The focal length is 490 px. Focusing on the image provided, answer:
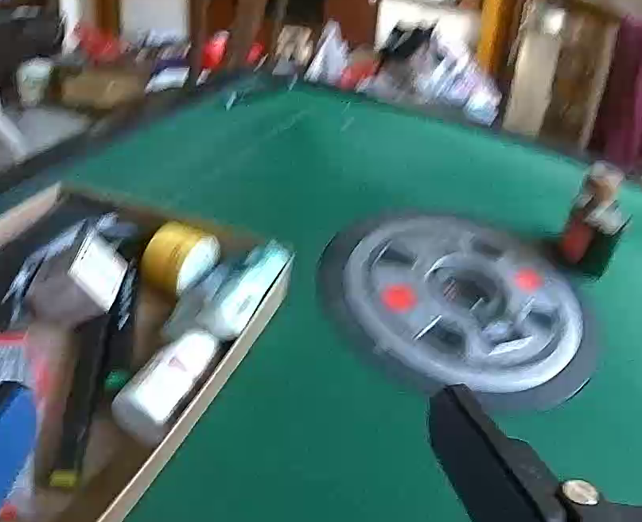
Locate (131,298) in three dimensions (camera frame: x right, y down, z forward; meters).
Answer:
(-0.113, 0.023, 0.279)

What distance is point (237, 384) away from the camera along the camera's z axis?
0.264 metres

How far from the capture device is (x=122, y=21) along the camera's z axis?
2568mm

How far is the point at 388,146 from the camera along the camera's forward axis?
0.578m

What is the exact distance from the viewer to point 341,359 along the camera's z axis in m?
0.292

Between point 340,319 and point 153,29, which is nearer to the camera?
point 340,319

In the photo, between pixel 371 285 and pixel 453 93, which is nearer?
pixel 371 285

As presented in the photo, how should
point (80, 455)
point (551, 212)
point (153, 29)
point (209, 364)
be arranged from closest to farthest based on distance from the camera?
point (80, 455) < point (209, 364) < point (551, 212) < point (153, 29)

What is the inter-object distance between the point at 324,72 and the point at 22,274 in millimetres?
1851

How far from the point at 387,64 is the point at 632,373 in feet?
6.290

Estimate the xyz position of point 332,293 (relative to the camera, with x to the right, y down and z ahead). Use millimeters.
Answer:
(8, 22, 340)

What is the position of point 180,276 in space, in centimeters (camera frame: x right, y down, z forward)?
(-8.4, 1.0, 28.8)

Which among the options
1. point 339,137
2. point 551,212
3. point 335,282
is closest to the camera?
point 335,282

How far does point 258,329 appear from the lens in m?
0.284

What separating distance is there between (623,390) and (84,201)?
16.05 inches

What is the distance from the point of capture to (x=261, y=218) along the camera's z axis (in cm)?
40.8

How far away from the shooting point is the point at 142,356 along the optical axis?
0.256m

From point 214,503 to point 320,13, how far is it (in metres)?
2.373

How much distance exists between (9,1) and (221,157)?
10.361 feet

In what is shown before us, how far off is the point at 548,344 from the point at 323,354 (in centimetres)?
16.7

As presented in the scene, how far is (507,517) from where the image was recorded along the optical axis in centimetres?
7.5

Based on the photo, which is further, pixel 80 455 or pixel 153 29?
pixel 153 29

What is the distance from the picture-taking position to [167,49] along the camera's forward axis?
240.4 centimetres
